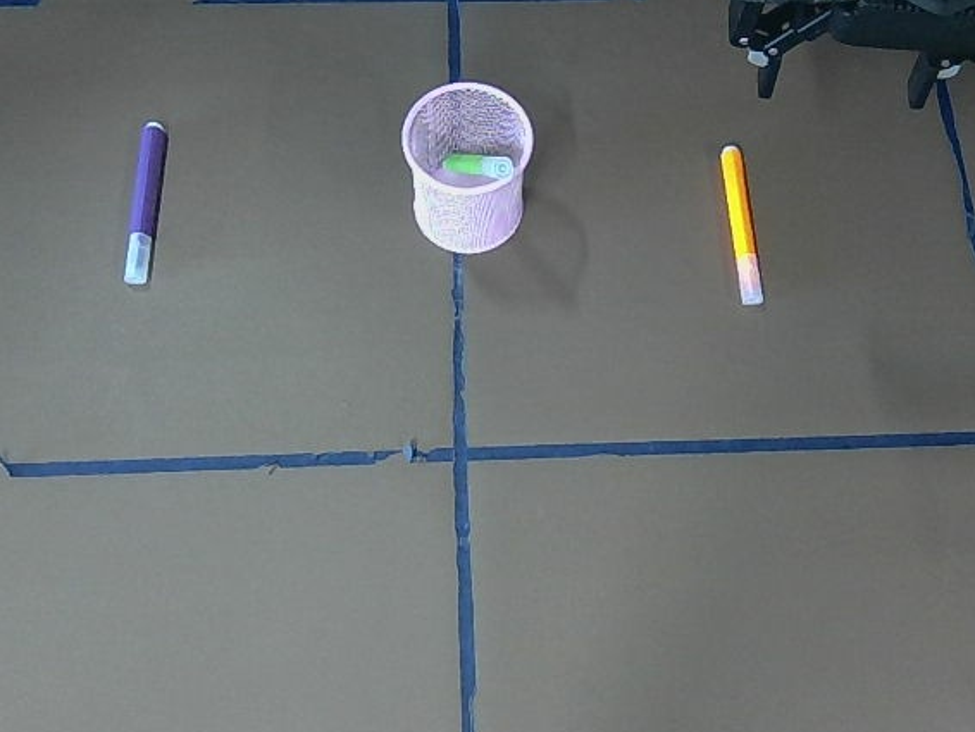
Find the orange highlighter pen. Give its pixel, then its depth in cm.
(745, 233), 91.4 cm
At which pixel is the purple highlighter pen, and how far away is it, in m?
(152, 147), 0.917 m
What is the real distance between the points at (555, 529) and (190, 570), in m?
0.246
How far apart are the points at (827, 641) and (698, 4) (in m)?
0.529
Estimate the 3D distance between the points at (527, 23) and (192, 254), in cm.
33.3
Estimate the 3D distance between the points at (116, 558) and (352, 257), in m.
0.269
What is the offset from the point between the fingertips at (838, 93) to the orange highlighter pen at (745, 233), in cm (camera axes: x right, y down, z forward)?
-2.5, 7.3, 18.6
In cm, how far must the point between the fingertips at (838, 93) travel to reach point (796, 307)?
20.8
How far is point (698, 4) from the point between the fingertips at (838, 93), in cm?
31.1
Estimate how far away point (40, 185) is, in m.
0.908
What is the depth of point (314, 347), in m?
0.863
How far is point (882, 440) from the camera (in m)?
0.853
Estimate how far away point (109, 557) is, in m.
0.796
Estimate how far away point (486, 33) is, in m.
0.983
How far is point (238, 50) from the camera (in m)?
0.965
